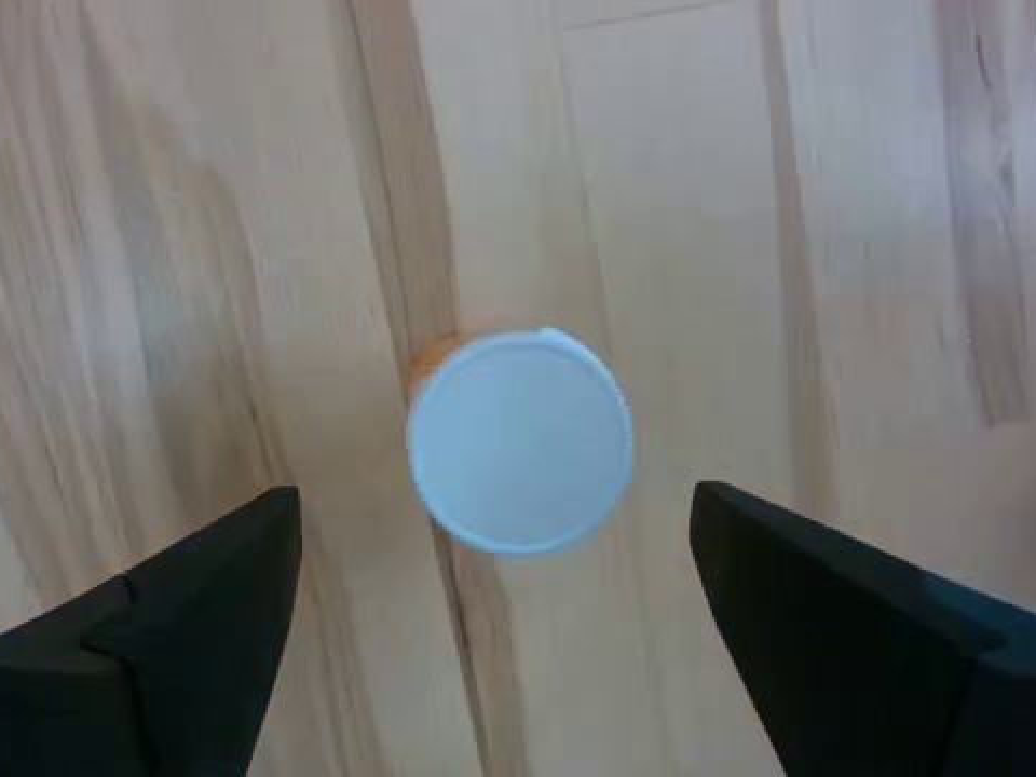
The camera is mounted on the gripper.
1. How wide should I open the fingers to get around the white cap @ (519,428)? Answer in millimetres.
24 millimetres wide.
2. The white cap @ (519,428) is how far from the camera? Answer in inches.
About 3.0 inches.
